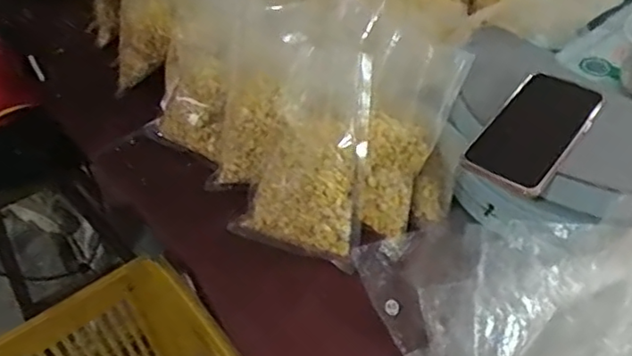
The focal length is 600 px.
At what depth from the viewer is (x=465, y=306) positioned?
52.1 centimetres

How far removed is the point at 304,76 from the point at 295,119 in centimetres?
4.8

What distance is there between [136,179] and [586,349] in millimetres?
864

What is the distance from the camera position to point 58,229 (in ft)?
4.042

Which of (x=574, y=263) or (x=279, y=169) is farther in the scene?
(x=279, y=169)

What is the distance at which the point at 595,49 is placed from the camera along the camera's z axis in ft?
2.441

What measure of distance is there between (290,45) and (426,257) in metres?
0.268

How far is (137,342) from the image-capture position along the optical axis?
3.410 feet

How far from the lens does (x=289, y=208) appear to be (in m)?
0.625

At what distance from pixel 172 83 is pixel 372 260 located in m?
0.350

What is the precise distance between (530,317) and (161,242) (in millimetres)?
963

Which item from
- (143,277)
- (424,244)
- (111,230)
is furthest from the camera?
(111,230)

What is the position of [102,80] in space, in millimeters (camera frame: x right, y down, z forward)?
(-341, -155, 950)

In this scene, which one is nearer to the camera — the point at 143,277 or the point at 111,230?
the point at 143,277

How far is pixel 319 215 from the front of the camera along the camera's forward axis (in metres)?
0.621

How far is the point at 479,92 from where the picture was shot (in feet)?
2.182

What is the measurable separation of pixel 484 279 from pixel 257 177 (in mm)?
284

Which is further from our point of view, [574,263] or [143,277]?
[143,277]

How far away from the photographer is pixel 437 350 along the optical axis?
1.714 ft

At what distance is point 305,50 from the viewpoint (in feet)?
2.111

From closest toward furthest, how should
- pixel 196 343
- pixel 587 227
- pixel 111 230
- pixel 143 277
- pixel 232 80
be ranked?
1. pixel 587 227
2. pixel 232 80
3. pixel 143 277
4. pixel 196 343
5. pixel 111 230

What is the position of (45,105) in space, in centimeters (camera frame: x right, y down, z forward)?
(-40.2, -10.7, 88.5)

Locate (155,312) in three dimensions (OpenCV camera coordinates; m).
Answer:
(-0.262, 0.220, 0.986)
